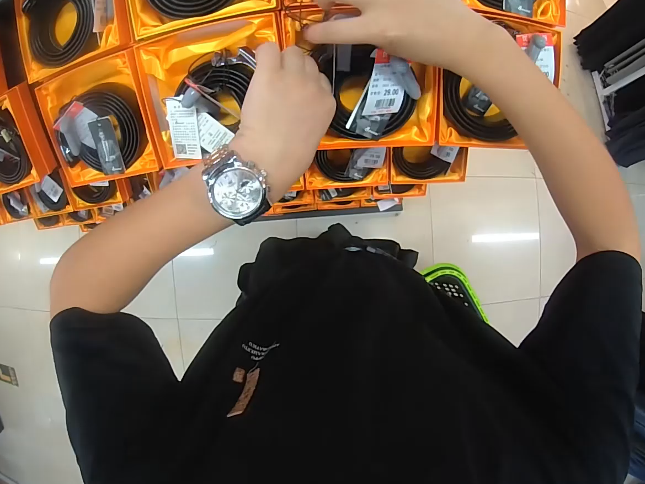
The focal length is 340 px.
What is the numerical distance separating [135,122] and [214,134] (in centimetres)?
10.0

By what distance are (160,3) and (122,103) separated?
125 millimetres

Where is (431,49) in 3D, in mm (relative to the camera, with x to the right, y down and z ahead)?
(81, -141, 213)

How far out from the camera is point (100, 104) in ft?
1.02

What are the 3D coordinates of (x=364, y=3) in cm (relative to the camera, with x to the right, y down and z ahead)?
(3.0, -16.5, 19.3)

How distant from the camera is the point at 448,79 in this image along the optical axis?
0.31m

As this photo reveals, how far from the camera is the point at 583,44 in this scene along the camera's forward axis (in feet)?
4.56

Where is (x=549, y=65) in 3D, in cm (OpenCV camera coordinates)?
(24.3, -18.7, 26.7)

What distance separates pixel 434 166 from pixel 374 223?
94.9 cm

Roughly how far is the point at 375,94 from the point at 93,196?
63.1cm

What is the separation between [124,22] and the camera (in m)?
0.25

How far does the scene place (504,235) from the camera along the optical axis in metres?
1.47

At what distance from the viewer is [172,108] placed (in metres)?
0.32

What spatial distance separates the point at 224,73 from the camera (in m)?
0.30

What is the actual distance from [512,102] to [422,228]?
132.5 cm

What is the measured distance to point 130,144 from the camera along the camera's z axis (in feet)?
1.13

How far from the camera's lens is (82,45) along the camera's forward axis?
10.11 inches

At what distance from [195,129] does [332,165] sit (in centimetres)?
31.5
